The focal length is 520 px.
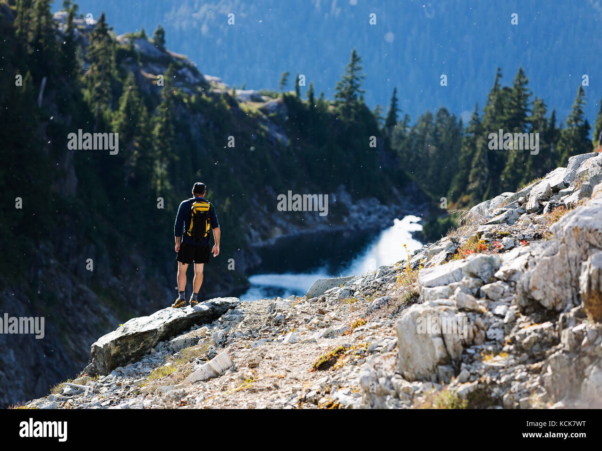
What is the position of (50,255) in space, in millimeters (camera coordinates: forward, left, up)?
(45193, 21713, -2642)

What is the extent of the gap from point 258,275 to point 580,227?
6605 centimetres

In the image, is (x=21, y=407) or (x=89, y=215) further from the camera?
(x=89, y=215)

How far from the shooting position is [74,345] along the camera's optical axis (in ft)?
132

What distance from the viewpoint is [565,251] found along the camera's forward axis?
20.1 ft

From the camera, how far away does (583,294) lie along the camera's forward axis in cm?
573

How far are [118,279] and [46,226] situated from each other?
1110 cm

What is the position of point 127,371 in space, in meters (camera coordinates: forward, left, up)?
(11.56, 3.85, -3.24)

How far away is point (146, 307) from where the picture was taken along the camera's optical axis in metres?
53.9

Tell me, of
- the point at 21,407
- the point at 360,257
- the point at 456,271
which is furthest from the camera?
the point at 360,257

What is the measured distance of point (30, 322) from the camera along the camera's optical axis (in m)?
37.5

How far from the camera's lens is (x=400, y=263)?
13.5 metres

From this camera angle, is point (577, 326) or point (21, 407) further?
point (21, 407)

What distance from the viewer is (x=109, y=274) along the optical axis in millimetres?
51935

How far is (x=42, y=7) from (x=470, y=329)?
65129mm

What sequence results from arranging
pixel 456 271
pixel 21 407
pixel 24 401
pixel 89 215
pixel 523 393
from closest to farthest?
1. pixel 523 393
2. pixel 456 271
3. pixel 21 407
4. pixel 24 401
5. pixel 89 215

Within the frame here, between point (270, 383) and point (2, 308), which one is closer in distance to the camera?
point (270, 383)

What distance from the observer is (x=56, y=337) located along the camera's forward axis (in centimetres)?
3906

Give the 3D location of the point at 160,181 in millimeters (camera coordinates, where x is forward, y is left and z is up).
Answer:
(63335, 17064, 5314)

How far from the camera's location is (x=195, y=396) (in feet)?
27.6

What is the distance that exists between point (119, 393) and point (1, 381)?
2689 centimetres

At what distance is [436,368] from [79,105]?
2337 inches
